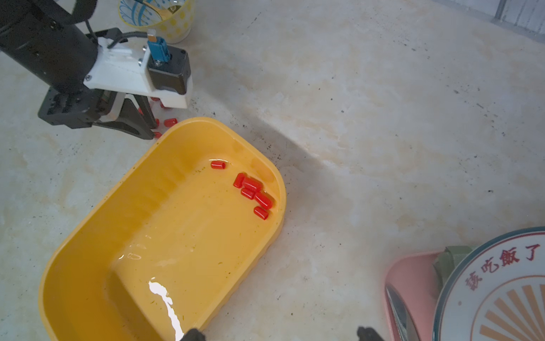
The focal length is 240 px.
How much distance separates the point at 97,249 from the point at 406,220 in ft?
1.136

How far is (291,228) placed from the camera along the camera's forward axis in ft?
0.885

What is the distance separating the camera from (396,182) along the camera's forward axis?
26.7 centimetres

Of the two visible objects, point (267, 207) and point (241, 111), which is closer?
point (267, 207)

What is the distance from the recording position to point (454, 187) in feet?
0.833

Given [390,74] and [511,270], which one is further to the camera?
[390,74]

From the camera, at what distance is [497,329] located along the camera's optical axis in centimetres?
18.4

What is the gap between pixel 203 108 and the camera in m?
0.361

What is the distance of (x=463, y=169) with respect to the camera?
0.260 m

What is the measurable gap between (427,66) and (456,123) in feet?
0.276

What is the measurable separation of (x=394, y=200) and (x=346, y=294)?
110mm

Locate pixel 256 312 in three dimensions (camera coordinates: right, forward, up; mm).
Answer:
(-17, 243, -142)

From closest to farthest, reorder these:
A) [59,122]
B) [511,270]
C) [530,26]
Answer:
1. [511,270]
2. [59,122]
3. [530,26]

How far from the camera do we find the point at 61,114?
0.245 meters

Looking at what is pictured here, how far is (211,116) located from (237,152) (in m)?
0.099

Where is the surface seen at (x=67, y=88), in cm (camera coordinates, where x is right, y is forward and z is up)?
(-19.6, 24.6, 7.2)

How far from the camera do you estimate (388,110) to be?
1.001ft
